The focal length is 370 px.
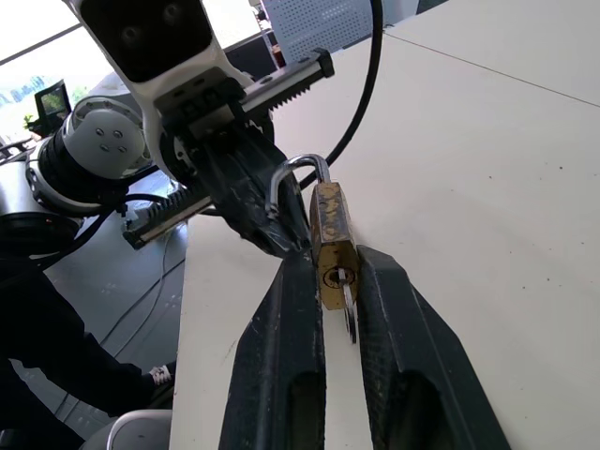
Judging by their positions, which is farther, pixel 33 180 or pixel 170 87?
pixel 33 180

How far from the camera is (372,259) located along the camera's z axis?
0.086 m

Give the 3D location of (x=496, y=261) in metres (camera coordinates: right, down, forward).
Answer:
(0.121, 0.023, 0.222)

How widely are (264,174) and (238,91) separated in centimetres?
4.1

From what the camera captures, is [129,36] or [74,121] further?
[74,121]

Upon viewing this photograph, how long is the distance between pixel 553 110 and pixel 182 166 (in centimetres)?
31.5

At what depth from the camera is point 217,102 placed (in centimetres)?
15.2

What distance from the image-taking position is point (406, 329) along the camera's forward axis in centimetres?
6.5

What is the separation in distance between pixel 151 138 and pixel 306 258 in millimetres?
110

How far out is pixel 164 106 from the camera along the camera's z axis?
154 millimetres

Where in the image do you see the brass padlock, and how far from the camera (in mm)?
(333, 245), 89 mm

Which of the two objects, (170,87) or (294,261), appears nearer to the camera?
(294,261)

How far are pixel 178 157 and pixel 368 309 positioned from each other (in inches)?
4.62

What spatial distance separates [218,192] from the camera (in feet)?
0.482

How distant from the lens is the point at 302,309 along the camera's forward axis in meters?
0.068

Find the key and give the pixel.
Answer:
(347, 304)

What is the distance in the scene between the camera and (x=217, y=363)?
0.796ft

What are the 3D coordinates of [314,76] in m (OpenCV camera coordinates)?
(0.008, -0.064, 0.161)

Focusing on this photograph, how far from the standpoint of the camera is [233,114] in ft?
0.514
